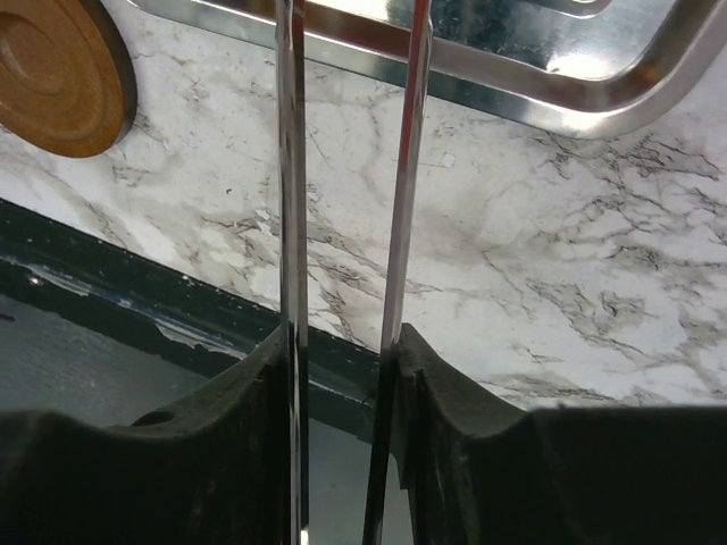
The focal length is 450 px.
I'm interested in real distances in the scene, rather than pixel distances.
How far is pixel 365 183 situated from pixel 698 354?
221mm

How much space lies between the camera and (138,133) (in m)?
0.256

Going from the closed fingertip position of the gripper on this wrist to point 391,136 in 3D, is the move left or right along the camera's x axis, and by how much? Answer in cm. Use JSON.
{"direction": "right", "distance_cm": 1.9}

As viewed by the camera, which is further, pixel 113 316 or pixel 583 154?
pixel 113 316

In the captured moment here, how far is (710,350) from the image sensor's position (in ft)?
0.846

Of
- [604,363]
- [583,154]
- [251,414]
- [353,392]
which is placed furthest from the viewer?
[353,392]

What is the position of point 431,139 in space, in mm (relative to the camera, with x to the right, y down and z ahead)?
(32, -66, 216)

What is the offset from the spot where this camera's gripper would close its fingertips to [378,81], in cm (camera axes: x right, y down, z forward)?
(1.3, -10.5, 5.1)

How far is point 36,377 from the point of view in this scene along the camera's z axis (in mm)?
521

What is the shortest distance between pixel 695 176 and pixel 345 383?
0.272m

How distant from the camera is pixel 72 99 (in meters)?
0.240

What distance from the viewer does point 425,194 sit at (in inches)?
9.33

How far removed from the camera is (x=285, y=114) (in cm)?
23.4

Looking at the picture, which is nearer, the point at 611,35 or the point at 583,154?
the point at 611,35

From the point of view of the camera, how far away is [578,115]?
185 millimetres

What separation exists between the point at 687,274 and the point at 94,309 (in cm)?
43.4

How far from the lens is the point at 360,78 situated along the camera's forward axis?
0.206 m

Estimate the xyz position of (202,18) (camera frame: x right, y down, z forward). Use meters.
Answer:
(-0.073, -0.114, 0.197)

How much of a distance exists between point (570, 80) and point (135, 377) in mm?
459

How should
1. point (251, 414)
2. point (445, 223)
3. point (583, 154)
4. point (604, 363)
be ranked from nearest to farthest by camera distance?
point (251, 414) → point (583, 154) → point (445, 223) → point (604, 363)

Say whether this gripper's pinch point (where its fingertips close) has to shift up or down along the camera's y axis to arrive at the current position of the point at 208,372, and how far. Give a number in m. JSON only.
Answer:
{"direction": "down", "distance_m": 0.072}

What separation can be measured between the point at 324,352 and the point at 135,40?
0.235 metres

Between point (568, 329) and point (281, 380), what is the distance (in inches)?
9.04

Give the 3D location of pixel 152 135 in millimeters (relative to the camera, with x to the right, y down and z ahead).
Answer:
(-122, -80, 255)

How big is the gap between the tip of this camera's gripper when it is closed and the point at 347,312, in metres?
0.164

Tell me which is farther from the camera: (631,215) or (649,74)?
(631,215)

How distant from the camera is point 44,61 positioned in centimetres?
23.2
